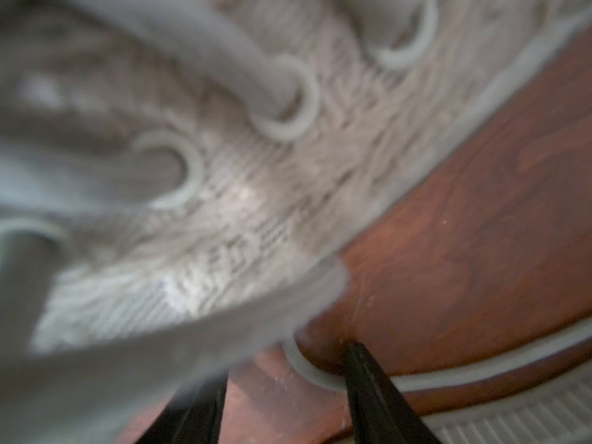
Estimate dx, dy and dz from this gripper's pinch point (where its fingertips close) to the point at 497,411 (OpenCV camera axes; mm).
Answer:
(81, 19, 4)

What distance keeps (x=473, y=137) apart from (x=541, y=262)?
5.1cm

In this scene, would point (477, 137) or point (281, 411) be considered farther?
point (281, 411)

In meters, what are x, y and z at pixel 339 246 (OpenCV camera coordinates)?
(0.014, 0.008, 0.085)

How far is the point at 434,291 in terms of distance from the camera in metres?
0.093

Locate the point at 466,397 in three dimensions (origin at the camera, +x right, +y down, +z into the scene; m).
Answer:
(0.068, 0.066, 0.104)

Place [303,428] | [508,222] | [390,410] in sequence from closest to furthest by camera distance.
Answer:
[390,410] < [508,222] < [303,428]

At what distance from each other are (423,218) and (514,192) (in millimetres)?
30

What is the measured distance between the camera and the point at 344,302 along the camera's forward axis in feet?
0.305

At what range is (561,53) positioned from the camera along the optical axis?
73mm

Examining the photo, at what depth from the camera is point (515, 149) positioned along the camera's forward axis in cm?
8.0

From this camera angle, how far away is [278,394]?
10.3cm

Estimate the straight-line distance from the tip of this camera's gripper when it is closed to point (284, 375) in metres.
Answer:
0.010

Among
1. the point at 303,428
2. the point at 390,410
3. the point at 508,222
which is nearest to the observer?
the point at 390,410

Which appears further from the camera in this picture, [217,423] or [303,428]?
[303,428]

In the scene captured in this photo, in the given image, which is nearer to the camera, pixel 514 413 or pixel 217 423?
pixel 217 423

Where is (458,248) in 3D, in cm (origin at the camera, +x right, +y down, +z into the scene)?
(5.7, 0.9, 8.9)

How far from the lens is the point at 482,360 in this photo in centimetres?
10.1

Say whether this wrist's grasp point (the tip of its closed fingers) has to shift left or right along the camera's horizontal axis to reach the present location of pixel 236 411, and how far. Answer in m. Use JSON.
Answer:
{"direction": "left", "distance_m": 0.023}

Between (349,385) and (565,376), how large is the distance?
0.087m

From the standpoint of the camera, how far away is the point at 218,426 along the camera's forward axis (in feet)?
0.265

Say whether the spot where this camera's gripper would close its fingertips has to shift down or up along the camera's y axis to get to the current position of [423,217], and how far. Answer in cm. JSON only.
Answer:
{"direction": "up", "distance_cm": 5.1}

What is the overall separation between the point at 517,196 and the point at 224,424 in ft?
0.452

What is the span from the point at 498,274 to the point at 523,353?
34 mm

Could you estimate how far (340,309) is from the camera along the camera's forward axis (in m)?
0.094

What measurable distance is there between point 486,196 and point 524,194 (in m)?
0.012

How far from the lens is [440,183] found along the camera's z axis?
8.2cm
